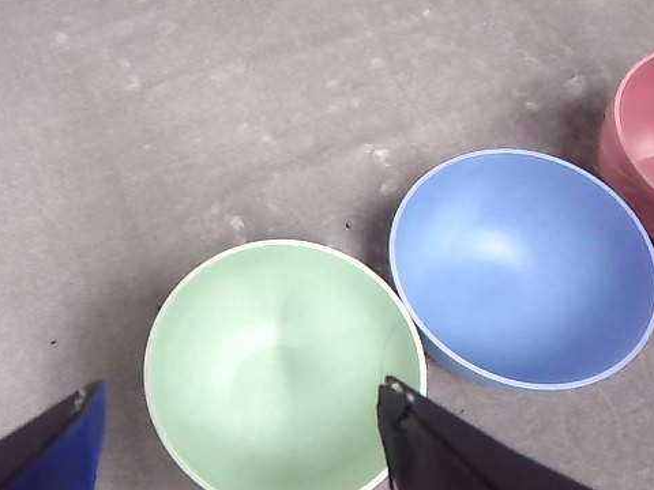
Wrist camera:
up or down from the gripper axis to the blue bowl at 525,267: Down.
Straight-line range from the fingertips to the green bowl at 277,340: 27.5 cm.
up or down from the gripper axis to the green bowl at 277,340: Down.
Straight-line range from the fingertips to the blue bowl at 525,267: 34.4 cm.
